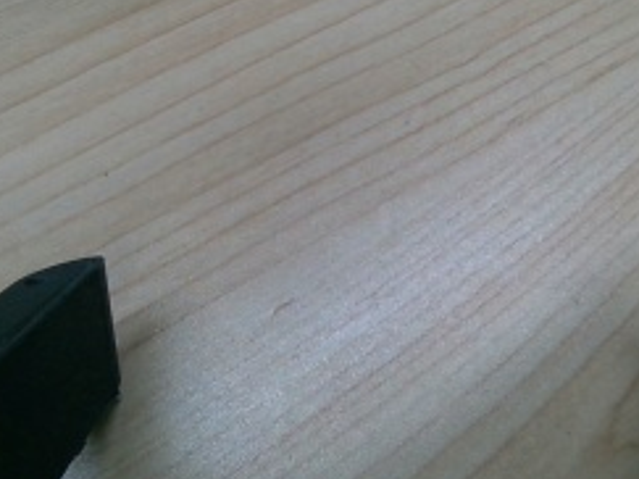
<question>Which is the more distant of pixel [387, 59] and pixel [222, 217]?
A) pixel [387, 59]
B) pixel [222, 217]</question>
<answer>A</answer>
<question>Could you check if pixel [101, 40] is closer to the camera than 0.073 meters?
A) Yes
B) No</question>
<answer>B</answer>
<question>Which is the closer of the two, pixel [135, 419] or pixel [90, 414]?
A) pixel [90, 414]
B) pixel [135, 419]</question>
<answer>A</answer>
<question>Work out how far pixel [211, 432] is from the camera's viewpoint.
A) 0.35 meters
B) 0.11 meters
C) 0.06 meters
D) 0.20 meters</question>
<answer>B</answer>
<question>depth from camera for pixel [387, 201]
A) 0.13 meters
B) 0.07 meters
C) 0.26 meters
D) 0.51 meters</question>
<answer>A</answer>
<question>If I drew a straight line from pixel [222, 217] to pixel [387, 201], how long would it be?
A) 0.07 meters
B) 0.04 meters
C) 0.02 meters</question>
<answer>B</answer>
